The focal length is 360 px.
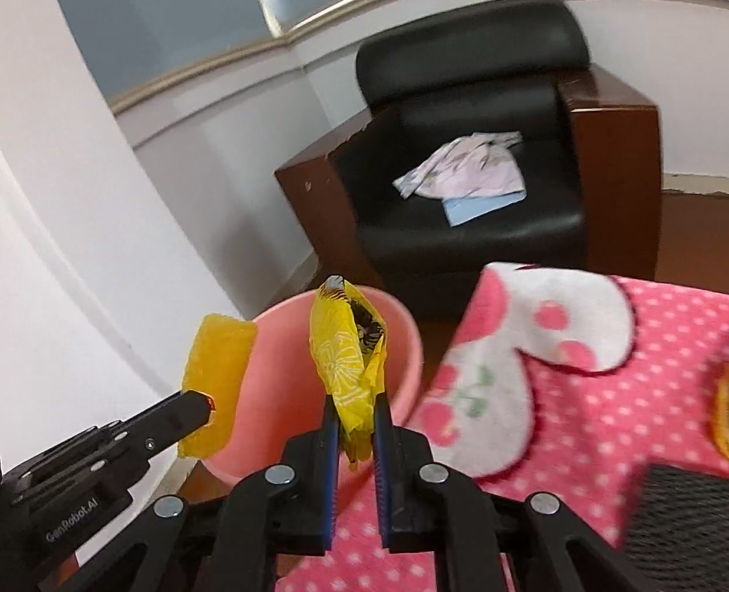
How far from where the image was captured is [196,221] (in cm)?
108.0

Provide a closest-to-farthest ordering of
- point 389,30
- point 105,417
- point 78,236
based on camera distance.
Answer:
point 78,236 < point 105,417 < point 389,30

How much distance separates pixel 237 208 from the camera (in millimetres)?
1208

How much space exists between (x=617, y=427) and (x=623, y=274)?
635 mm

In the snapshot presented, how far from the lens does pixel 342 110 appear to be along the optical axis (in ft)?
4.847

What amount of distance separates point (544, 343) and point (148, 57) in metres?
1.314

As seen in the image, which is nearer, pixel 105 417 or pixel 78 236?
pixel 78 236

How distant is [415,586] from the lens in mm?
161

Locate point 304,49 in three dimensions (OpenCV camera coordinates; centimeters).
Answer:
(-24.4, -106.2, 128.7)

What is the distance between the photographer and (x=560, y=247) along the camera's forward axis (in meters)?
0.650

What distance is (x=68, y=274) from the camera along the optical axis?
1.974 ft

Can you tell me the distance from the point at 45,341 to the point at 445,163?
1.077m

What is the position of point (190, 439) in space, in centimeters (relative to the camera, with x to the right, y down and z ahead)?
(-8.9, 7.4, 16.2)

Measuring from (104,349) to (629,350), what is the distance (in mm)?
996

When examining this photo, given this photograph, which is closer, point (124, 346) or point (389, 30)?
point (124, 346)

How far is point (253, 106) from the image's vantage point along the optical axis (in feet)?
3.960

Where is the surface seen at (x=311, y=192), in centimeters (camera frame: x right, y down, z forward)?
(-13.3, -26.2, 89.0)

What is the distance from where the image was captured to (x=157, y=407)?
0.146 metres

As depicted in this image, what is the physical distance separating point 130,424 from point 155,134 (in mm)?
1081

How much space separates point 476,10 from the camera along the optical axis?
2.895 ft

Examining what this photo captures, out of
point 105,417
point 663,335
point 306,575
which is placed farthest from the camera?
point 105,417

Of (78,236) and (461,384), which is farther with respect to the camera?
(78,236)

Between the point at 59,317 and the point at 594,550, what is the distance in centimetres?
95.9
